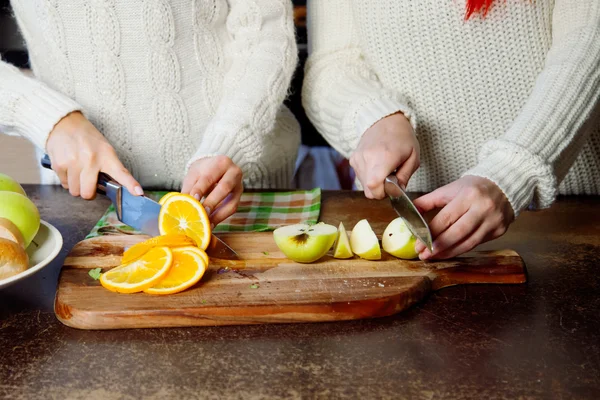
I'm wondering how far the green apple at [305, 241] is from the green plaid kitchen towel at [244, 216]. 23 centimeters
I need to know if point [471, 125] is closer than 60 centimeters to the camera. no
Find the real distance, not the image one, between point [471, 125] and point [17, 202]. 63 centimeters
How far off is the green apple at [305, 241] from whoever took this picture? 116 centimeters
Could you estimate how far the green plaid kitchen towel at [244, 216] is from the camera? 137 centimeters
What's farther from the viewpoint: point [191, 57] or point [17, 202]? point [191, 57]
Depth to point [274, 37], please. 140 centimeters
